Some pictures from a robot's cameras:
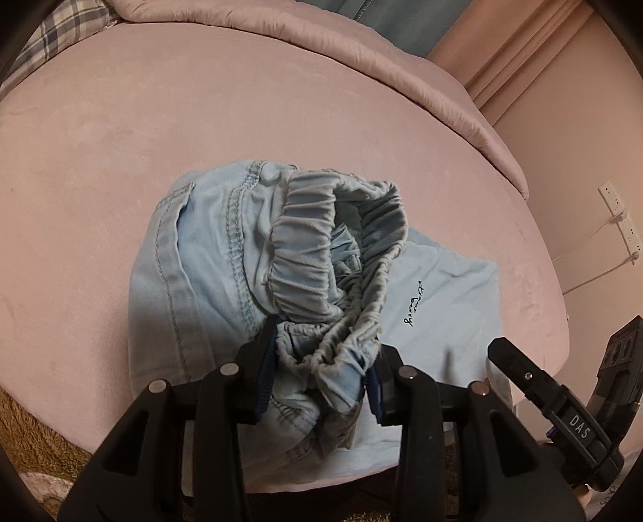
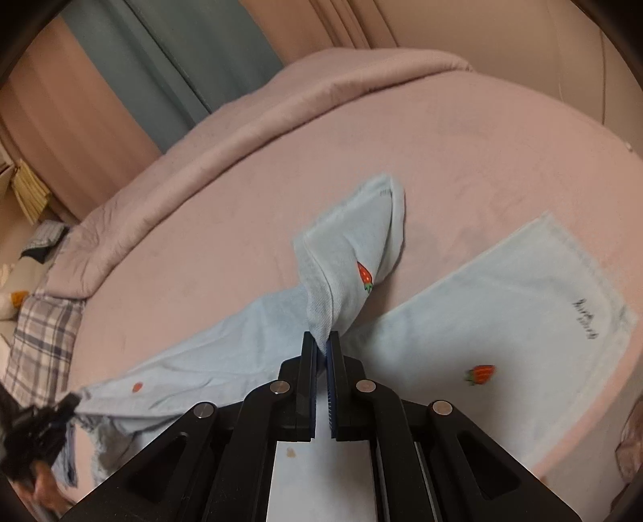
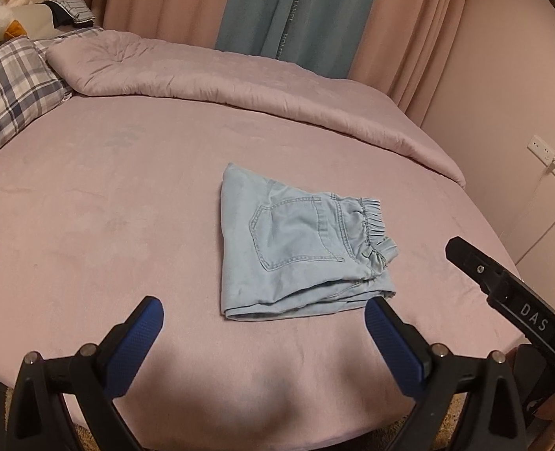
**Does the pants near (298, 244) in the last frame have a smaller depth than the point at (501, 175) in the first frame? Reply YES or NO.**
YES.

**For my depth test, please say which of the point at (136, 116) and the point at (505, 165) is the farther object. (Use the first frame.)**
point at (505, 165)

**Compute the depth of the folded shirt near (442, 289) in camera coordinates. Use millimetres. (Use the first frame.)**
204

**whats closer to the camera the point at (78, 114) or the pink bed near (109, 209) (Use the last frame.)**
pink bed near (109, 209)

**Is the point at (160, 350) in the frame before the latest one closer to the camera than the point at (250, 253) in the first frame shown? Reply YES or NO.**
NO.

